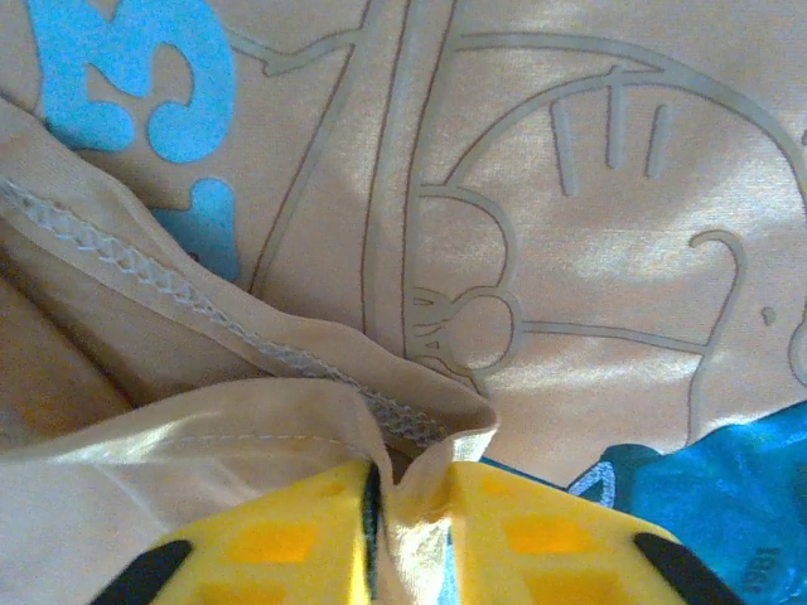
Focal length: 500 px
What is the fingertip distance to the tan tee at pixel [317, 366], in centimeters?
3 cm.

